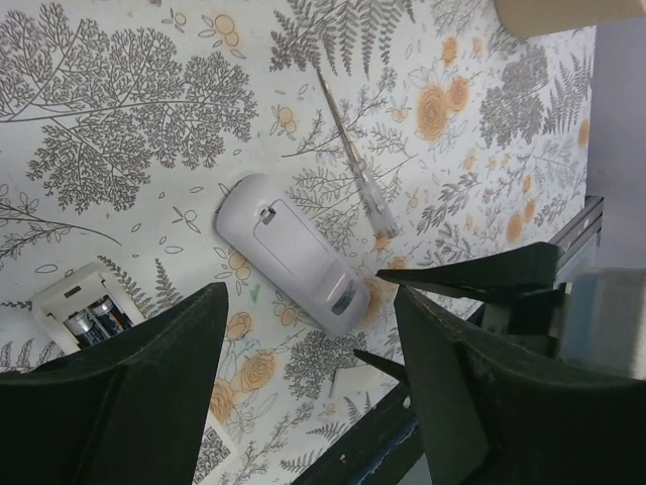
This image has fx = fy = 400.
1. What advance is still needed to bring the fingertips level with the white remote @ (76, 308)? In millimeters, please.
Estimated 8 mm.
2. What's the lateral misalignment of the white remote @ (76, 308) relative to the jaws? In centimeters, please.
About 10.6 cm left, I think.
